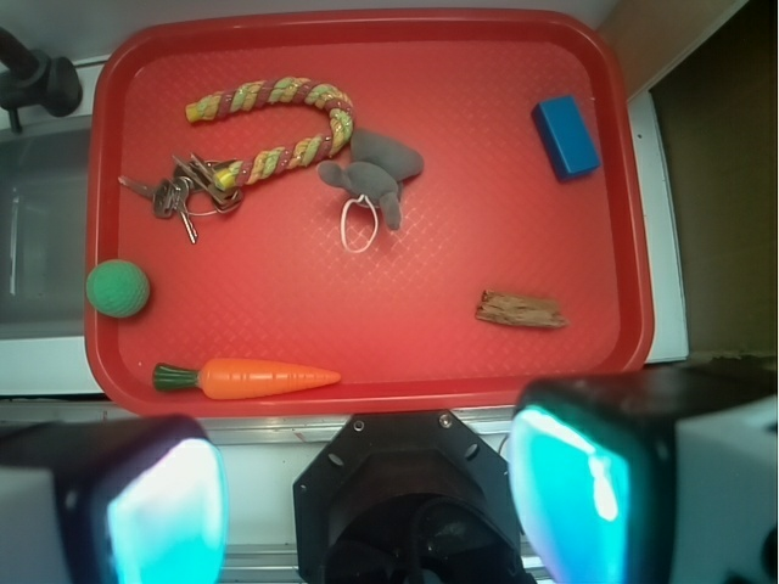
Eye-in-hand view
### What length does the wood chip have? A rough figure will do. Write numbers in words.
Sixty millimetres.

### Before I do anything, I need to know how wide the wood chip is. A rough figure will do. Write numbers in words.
Twenty-one millimetres.

